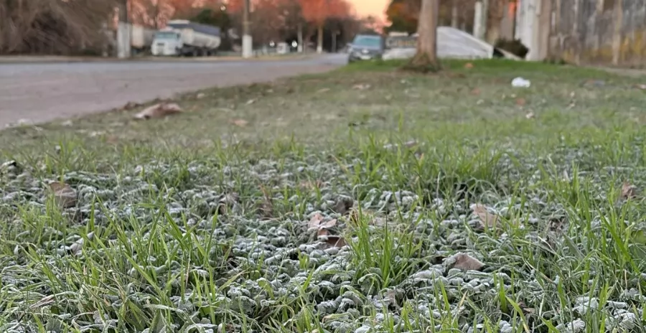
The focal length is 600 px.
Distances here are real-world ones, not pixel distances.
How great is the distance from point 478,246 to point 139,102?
19.3ft

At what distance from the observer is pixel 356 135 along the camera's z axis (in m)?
4.01

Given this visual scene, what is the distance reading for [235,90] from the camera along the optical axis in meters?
8.17

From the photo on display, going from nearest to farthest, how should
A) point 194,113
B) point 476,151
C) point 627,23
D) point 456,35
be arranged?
point 476,151 → point 194,113 → point 627,23 → point 456,35

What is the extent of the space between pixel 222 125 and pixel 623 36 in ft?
38.6

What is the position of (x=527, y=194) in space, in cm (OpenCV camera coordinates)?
(80, 11, 235)

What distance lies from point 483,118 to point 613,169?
2.48 m

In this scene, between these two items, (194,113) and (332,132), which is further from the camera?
(194,113)

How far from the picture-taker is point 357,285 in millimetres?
1589

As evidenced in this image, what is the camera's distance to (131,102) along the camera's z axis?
6.86 metres

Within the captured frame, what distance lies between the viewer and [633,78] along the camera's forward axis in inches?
382

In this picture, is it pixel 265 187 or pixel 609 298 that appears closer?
pixel 609 298

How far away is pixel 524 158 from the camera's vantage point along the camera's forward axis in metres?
2.98

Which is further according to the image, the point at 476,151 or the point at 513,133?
the point at 513,133

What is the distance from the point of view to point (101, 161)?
2910 mm

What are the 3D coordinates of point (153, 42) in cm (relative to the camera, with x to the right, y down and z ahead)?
(-1198, -873, 4259)

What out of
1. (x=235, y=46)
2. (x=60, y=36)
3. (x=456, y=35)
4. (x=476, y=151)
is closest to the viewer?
(x=476, y=151)

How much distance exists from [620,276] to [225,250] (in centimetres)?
108

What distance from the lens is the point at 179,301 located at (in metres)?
1.45

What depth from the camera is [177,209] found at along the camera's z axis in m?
2.18

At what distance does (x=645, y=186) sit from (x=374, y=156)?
118 cm

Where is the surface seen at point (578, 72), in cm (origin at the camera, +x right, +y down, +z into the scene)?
(478, -176, 1127)

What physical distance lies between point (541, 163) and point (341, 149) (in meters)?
1.02
